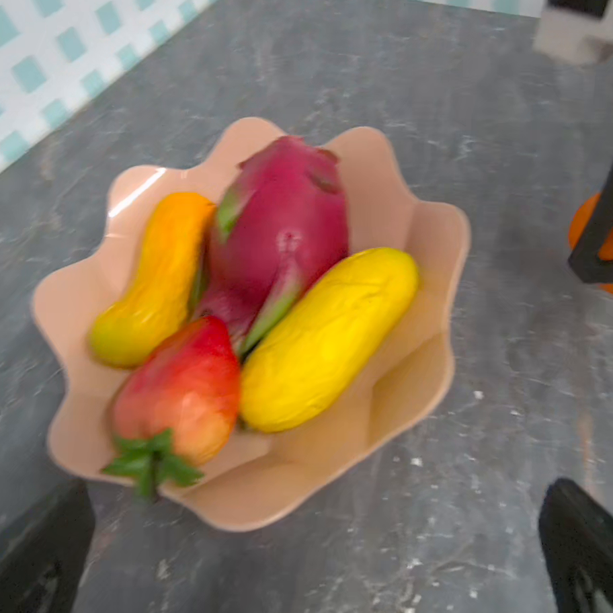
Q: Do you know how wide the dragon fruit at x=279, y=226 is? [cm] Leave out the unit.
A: 7.2
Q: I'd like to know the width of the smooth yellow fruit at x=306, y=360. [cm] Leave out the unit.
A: 4.7
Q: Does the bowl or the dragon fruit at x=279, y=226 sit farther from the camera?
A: dragon fruit
